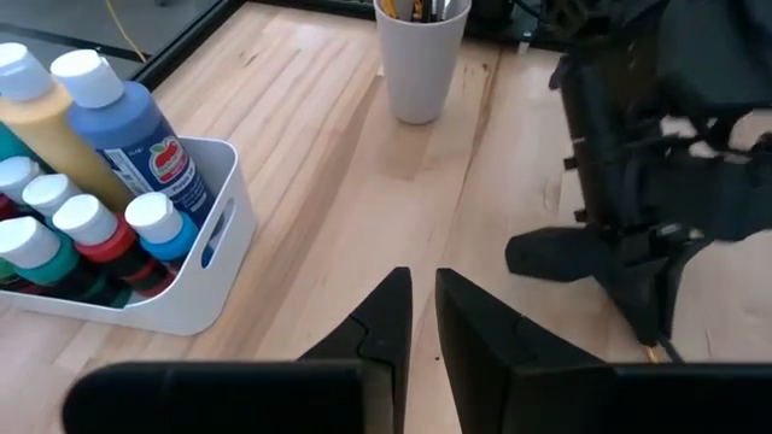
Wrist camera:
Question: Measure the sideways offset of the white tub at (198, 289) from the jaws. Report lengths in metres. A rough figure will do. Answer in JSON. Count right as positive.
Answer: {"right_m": -0.14}

